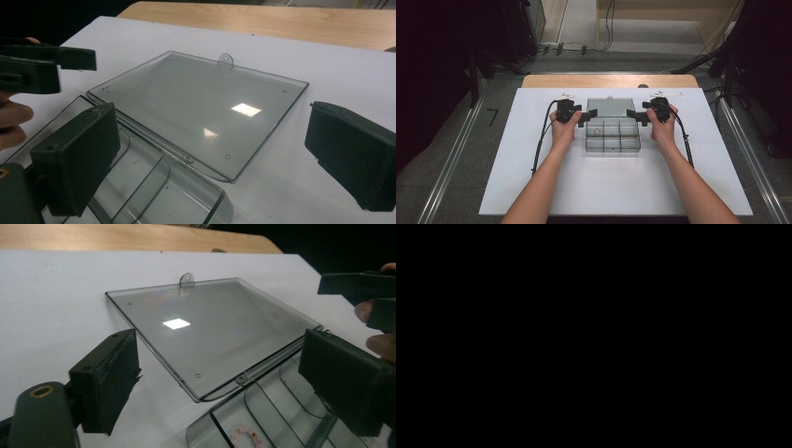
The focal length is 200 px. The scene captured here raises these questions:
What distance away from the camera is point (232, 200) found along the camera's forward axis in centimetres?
14.6

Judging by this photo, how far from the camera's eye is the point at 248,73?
8.56 inches

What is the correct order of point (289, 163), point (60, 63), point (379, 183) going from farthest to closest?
point (60, 63) → point (289, 163) → point (379, 183)

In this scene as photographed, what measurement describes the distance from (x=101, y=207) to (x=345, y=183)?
0.18m

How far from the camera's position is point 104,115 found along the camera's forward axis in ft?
0.26

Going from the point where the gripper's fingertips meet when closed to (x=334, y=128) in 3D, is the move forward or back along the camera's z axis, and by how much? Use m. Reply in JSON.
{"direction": "back", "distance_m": 0.038}

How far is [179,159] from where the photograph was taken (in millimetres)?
127

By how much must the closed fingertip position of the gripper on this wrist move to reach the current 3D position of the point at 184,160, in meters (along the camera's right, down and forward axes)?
(-0.017, 0.024, 0.013)

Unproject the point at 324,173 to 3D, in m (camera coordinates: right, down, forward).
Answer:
(0.087, 0.043, 0.139)

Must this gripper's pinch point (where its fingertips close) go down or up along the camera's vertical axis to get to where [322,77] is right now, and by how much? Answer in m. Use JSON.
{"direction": "up", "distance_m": 0.038}

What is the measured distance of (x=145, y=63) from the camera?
0.959 ft

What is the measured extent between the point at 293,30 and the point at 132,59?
23.5 centimetres

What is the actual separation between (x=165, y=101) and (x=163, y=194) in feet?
0.34

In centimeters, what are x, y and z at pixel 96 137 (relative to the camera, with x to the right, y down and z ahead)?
(-3.6, 0.9, 7.2)

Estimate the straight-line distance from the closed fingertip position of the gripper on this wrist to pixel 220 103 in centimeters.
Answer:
9.5

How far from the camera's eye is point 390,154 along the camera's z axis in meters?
0.06

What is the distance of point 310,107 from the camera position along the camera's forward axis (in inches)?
6.77

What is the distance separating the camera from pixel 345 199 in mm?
127

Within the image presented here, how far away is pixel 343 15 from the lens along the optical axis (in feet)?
0.85

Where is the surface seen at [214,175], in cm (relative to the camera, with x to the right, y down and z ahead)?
(1.0, 3.6, 11.5)

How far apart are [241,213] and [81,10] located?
2.409 feet

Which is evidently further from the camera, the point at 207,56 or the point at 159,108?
the point at 207,56

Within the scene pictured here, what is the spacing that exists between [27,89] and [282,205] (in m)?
0.20

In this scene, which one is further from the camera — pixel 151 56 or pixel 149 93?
pixel 151 56

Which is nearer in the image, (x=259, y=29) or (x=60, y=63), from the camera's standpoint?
(x=60, y=63)

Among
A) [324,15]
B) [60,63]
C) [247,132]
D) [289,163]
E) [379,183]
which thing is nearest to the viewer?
[379,183]

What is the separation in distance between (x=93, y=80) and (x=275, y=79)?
0.26m
